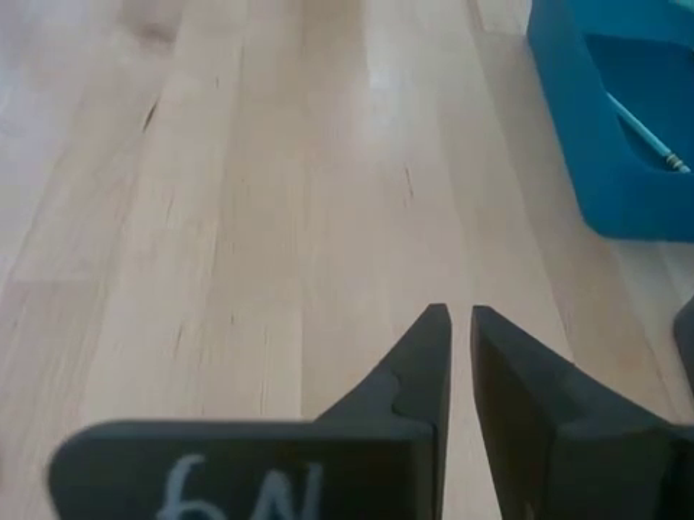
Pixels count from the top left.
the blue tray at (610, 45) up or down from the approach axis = Up.
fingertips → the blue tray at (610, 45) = 42 cm.
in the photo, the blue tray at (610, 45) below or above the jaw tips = Above.
